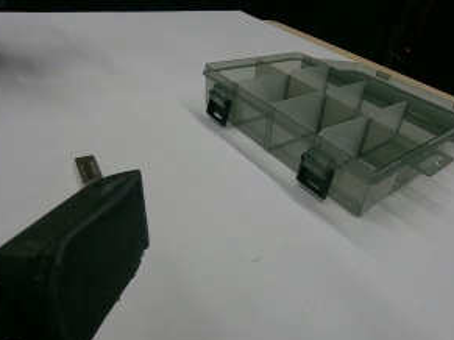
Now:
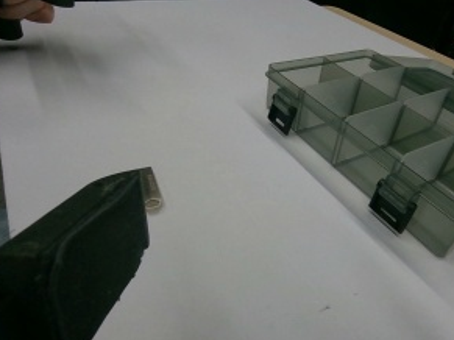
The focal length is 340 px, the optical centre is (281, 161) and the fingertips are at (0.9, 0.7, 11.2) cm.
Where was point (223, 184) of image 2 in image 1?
[164, 168]
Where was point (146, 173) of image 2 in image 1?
[88, 161]
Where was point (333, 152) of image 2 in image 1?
[265, 136]
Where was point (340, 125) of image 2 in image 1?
[269, 111]
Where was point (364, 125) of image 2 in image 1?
[290, 111]
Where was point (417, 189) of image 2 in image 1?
[333, 157]
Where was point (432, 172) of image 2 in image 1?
[352, 148]
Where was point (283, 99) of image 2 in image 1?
[219, 93]
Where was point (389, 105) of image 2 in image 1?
[311, 94]
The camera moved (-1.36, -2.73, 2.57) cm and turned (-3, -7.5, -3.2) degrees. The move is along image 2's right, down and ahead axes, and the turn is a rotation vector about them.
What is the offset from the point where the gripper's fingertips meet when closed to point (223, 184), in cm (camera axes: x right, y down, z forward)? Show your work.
In image 1: (164, 168)
Lens distortion: small
Corrected for the turn = (164, 168) rotated by (3, 7.5, 3.2) degrees = (212, 145)
Disparity in y = 145 - 184 = -39 px
Pixels from centre = 145 - 161 = -16 px
Depth = (focal length × move down - pixels from centre × move ahead) / disparity = (340 × (-2.73) - (-16) × 2.57) / (-39) = (-928.2 - (-41.12)) / (-39) = -887.08 / (-39) = 22.7 cm
Right of the camera = (x - centre x) × depth / focal length = (223 - 281) × 22.7 / 340 = -3.9 cm
Down from the camera = (y - centre y) × depth / focal length = (184 - 161) × 22.7 / 340 = 1.5 cm
Offset = (right, down, depth) - fingertips = (-3.9, 1.5, 22.7) - (0.9, 0.7, 11.2) = (-4.8, 0.8, 11.5) cm
Would the fingertips close on that exact spot? no
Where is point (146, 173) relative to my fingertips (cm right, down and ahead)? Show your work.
In image 1: (88, 161)
Lens distortion: small
Corrected for the turn = (88, 161) rotated by (3, 7.5, 3.2) degrees = (143, 135)
Disparity in y = 135 - 173 = -38 px
Pixels from centre = 135 - 161 = -26 px
Depth = (focal length × move down - pixels from centre × move ahead) / disparity = (340 × (-2.73) - (-26) × 2.57) / (-38) = (-928.2 - (-66.82)) / (-38) = -861.38 / (-38) = 22.7 cm
Right of the camera = (x - centre x) × depth / focal length = (146 - 281) × 22.7 / 340 = -9.0 cm
Down from the camera = (y - centre y) × depth / focal length = (173 - 161) × 22.7 / 340 = 0.8 cm
Offset = (right, down, depth) - fingertips = (-9.0, 0.8, 22.7) - (0.9, 0.7, 11.2) = (-9.9, 0.1, 11.5) cm
Would the fingertips close on that exact spot? no
